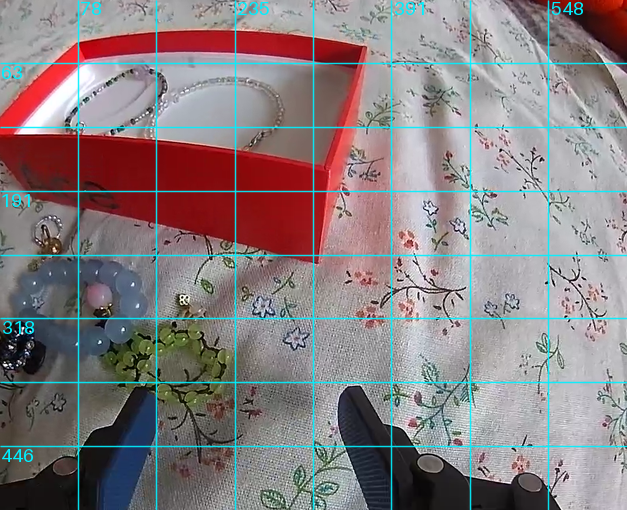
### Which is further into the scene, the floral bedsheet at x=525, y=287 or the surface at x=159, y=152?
floral bedsheet at x=525, y=287

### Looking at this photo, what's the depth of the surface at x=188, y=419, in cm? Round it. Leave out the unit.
12

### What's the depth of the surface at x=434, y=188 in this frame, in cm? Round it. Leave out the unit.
19

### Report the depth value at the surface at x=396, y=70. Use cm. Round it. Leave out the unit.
24

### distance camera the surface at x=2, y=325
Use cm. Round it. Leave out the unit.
13

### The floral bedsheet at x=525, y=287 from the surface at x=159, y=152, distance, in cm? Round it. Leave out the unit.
18

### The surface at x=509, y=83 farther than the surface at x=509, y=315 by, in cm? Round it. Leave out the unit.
13

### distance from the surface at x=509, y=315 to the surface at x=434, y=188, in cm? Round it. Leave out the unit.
8

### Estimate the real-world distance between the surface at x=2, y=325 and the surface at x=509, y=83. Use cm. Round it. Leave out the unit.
43

